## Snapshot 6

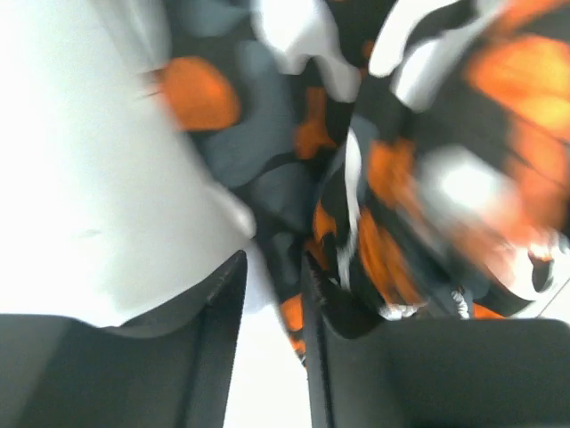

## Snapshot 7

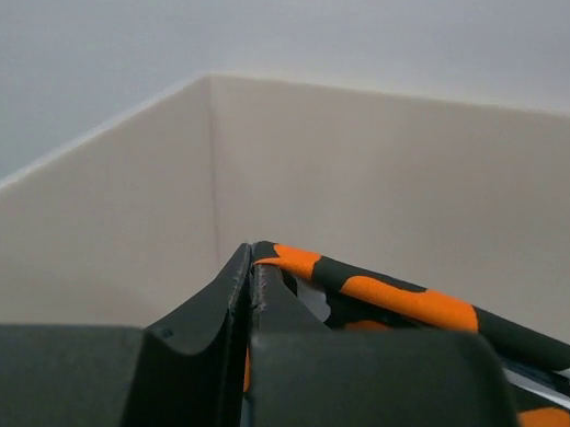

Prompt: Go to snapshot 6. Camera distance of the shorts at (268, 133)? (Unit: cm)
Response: Around 12.5 cm

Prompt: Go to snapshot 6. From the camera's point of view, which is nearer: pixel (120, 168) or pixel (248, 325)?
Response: Pixel (120, 168)

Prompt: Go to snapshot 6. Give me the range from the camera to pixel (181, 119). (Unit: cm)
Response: Around 11.5 cm

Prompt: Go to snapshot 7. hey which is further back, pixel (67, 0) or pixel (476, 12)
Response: Pixel (67, 0)

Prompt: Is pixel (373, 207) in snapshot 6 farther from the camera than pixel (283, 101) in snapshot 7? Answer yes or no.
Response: No

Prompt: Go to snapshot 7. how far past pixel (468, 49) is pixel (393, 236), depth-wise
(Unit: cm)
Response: Around 10.9 cm

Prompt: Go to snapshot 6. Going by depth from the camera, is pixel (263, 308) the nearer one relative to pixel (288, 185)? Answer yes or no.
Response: No

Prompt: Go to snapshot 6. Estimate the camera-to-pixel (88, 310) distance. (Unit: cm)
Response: Around 12.2 cm

